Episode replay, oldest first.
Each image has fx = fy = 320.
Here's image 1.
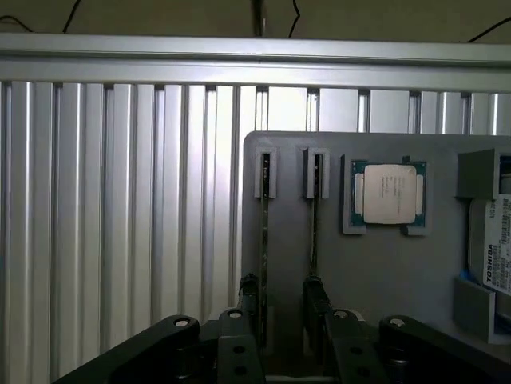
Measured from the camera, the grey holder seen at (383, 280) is 23.7 cm away.
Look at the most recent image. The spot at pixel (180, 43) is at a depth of 24.1 cm.
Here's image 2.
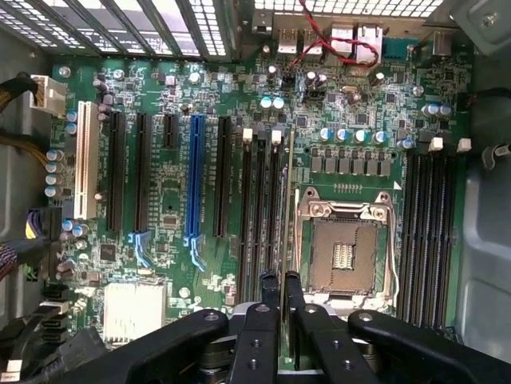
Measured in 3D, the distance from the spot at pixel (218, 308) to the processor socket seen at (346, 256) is 10.6 cm.
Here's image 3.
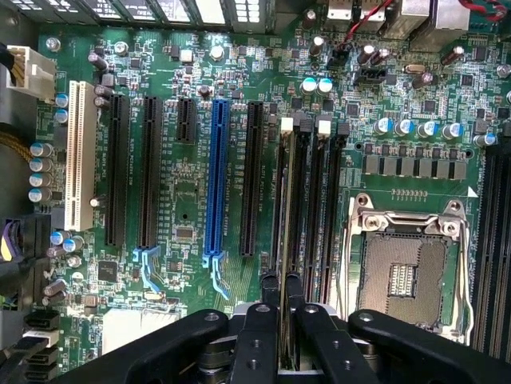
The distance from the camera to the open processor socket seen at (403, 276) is 19.0 cm.
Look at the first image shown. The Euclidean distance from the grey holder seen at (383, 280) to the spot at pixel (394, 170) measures 8.3 cm.
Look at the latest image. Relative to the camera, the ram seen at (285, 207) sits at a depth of 18.9 cm.
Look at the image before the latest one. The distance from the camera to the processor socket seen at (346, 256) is 24.1 cm.
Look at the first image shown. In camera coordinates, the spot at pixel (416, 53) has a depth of 23.9 cm.
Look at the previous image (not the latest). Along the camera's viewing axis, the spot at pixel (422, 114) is 23.8 cm out.
